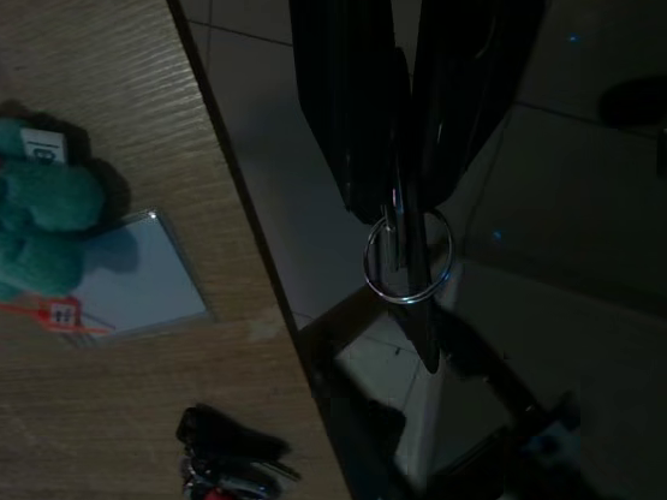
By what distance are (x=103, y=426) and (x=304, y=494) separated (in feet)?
0.450

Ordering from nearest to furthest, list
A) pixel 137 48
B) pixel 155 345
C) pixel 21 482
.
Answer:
pixel 137 48
pixel 155 345
pixel 21 482

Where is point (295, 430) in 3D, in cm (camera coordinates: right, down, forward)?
(-2.1, 10.1, 26.1)

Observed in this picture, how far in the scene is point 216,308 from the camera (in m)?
0.237

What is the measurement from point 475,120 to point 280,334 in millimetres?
181

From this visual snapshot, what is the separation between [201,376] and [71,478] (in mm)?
175

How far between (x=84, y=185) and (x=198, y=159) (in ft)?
0.168

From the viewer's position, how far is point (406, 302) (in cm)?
9.3

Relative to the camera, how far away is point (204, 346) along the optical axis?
9.86 inches

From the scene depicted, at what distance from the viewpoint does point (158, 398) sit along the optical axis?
278mm

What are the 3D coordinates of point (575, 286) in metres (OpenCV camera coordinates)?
(0.452, 0.069, 0.868)

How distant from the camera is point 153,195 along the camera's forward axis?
8.53 inches

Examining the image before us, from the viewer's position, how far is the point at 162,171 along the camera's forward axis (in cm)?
21.0

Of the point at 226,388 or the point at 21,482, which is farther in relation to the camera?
the point at 21,482

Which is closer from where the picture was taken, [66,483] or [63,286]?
[63,286]

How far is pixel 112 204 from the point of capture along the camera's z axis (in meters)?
0.224

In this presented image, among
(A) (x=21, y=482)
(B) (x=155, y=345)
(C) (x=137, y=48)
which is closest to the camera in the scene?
(C) (x=137, y=48)

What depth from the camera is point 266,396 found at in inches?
10.04

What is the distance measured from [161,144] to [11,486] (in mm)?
342

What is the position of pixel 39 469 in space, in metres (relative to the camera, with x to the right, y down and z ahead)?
(-0.220, 0.164, 0.353)

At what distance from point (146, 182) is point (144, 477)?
21.3 cm

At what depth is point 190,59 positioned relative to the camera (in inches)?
7.39

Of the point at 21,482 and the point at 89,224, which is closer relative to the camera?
the point at 89,224
